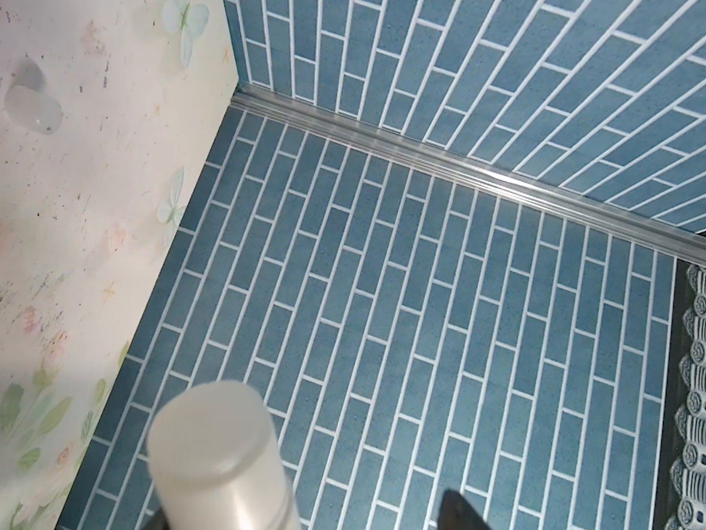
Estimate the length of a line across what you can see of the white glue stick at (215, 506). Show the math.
True size ≈ 2.2 cm
Opposite edges: (167, 521), (289, 484)
Size in the image = √((289 − 167)² + (521 − 484)²) = 127 px
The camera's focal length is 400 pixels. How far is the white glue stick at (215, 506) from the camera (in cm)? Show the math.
Depth = focal length × true size / size in the image = 400 × 2.2 / 127 = 6.9 cm
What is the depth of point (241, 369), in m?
0.645
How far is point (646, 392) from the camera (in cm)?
65.5
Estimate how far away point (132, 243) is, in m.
0.506
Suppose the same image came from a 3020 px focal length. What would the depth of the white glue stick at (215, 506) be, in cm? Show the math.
Depth = focal length × true size / size in the image = 3020 × 2.2 / 127 = 52.3 cm
